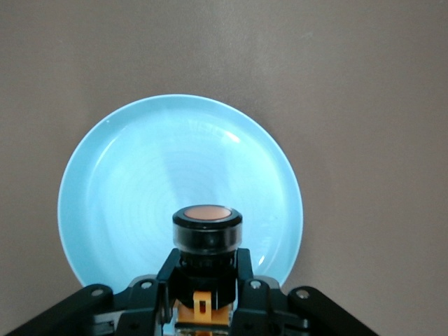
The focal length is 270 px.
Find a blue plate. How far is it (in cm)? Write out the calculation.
Location: (169, 153)
Opposite edges: (59, 197), (297, 185)
Size in the image = sqrt((297 - 59)**2 + (197 - 185)**2) = 238 px
Real size ~ 18.1 cm
Distance = focal length * real size / size in the image = 270 * 18.1 / 238 = 20.5 cm
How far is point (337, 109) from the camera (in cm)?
21.1
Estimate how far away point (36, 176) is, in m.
0.22
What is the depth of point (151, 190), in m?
0.22
